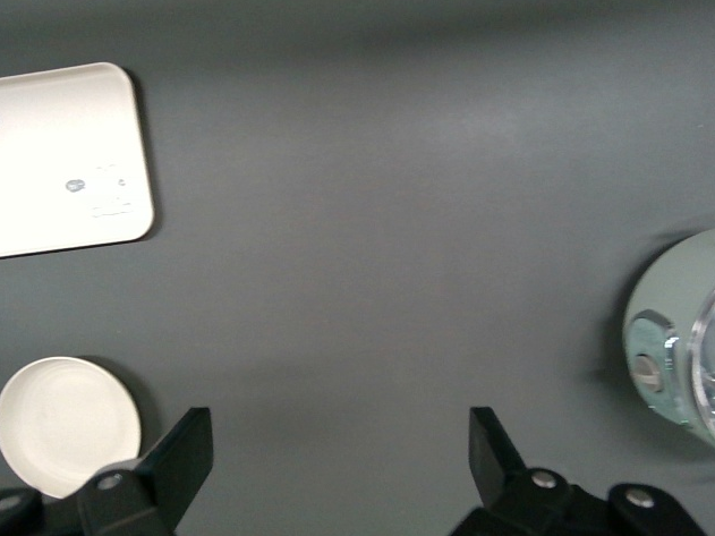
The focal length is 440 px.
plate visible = yes
